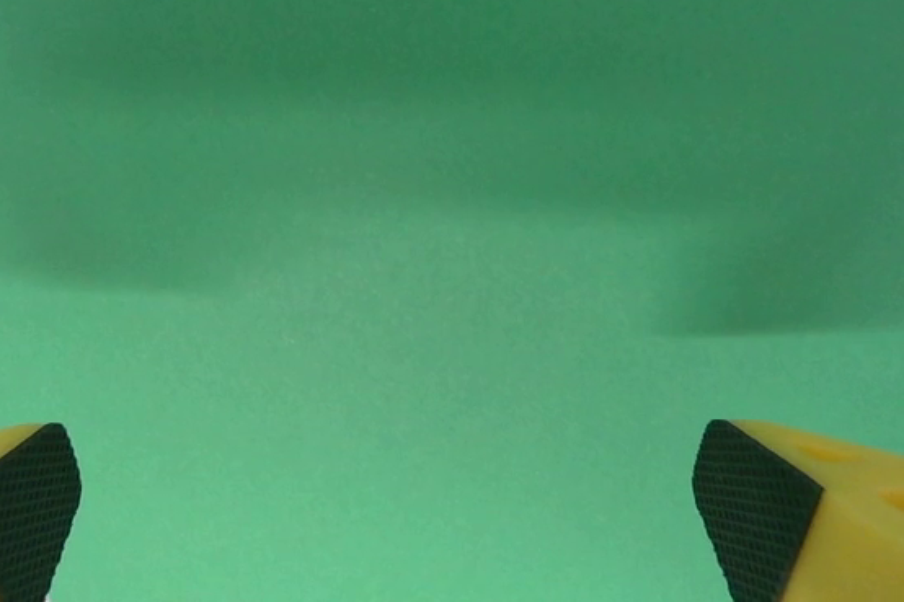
measured fingertip distance to the green sheet at (382, 146): 0.045 m
